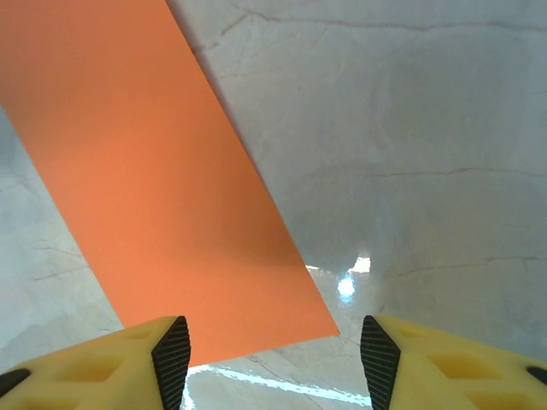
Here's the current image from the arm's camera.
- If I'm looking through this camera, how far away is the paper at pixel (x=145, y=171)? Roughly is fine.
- 5in
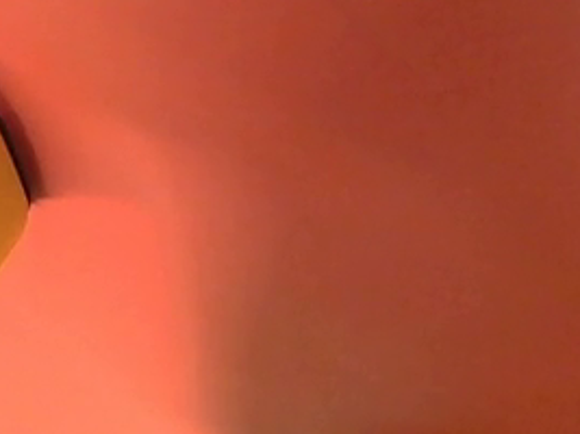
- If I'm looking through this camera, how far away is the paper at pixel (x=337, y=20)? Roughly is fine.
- 3in
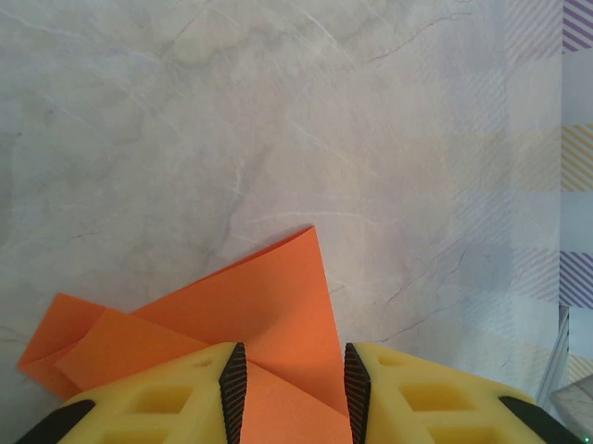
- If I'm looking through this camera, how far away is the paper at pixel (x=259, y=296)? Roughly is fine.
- 4in
